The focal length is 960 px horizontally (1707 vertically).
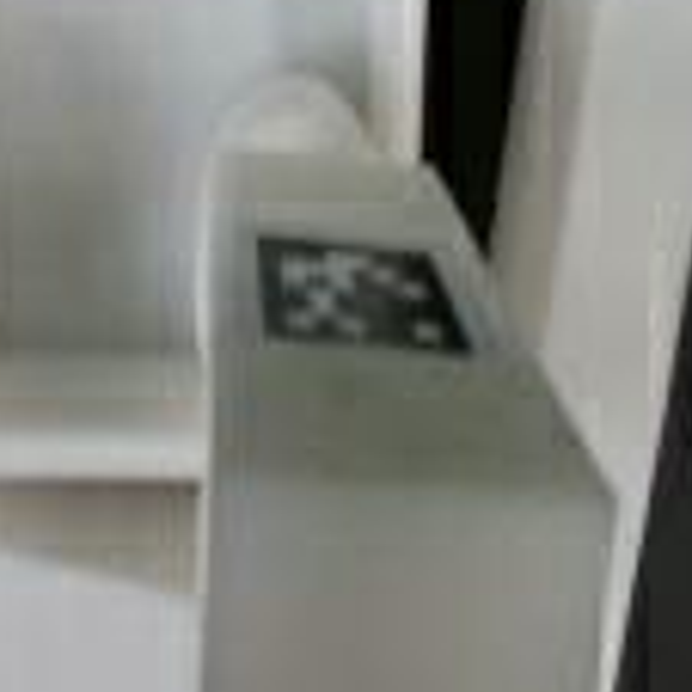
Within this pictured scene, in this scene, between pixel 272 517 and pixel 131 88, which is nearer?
pixel 272 517

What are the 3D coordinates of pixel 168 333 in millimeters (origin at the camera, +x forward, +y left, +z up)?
(171, 32, 1)

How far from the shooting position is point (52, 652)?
150mm

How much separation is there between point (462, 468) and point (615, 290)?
3.18 inches

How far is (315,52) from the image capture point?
0.545 feet

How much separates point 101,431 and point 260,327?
0.065 m

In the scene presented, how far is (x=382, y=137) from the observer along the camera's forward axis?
16.3 centimetres

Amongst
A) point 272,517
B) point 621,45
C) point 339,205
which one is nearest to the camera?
point 272,517

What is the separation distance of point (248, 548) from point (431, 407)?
0.064ft

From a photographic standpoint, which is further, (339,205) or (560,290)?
(560,290)

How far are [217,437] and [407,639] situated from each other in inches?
0.68

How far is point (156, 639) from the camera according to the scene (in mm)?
152

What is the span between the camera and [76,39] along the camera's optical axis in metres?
0.160

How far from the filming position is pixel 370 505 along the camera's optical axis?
74 mm

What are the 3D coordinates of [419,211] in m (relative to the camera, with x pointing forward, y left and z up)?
(0.121, -0.009, 0.009)

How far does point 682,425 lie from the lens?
189 mm

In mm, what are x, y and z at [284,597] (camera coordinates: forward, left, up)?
(74, 5, -11)

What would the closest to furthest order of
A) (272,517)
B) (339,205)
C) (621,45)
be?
(272,517), (339,205), (621,45)

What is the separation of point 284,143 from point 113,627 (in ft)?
0.168

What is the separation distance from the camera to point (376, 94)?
16.5cm

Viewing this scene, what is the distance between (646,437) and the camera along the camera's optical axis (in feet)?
0.510

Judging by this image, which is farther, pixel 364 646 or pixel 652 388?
pixel 652 388
